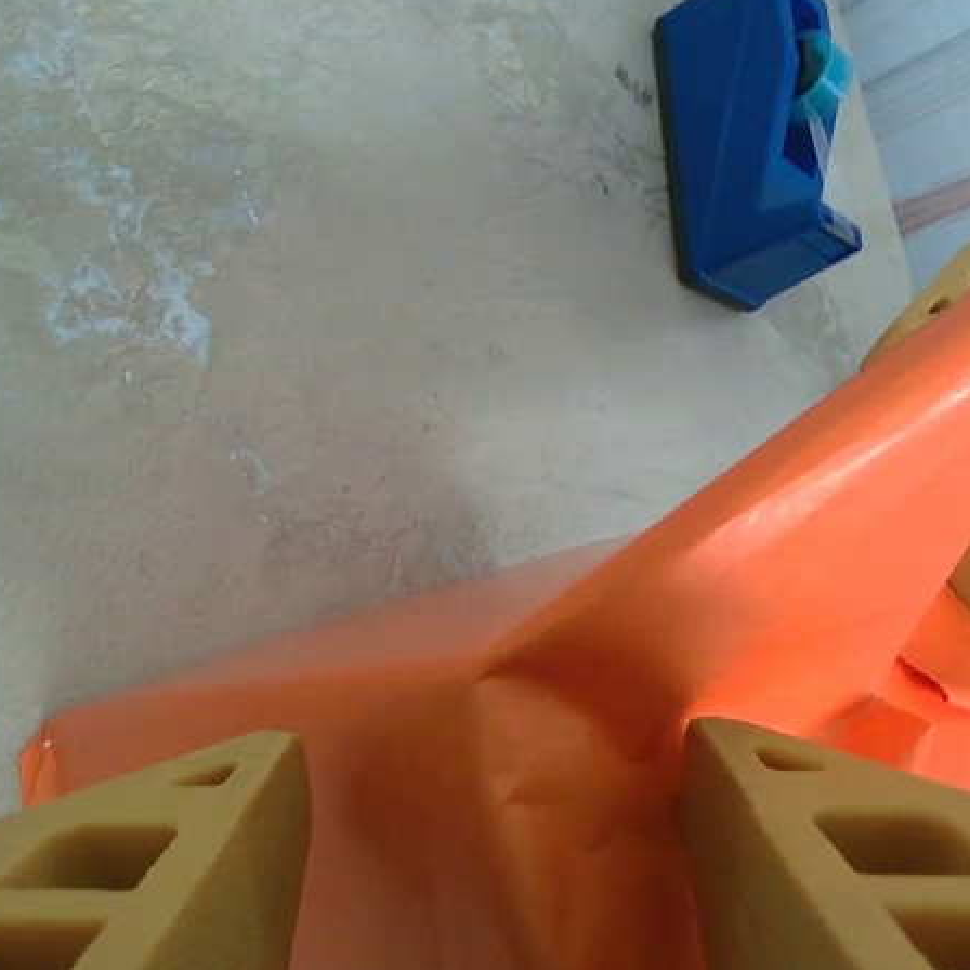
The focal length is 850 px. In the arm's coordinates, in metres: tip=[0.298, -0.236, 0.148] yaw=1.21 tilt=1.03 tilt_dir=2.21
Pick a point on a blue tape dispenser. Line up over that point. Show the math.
Blue tape dispenser: pixel (750, 133)
Spot straight below the gripper: (488, 761)
Offset right in the image ≈ 0.230 m
Offset up in the image ≈ 0.269 m
Image right, in the arm's axes = (cos(yaw), sin(yaw)) = (cos(1.21), sin(1.21)) = (0.353, 0.936)
Image up, in the arm's axes = (-sin(yaw), cos(yaw)) = (-0.936, 0.353)
Move = offset right × image right + offset up × image up = 0.230 × (0.353, 0.936) + 0.269 × (-0.936, 0.353) = (-0.171, 0.310) m
New position = tip + move = (0.298, -0.236) + (-0.171, 0.310) = (0.127, 0.074) m
Distance to move = √((-0.171)² + 0.310²) = 0.354 m
Already lined up (within 0.02 m)? 0.354 ≥ 0.02, so no
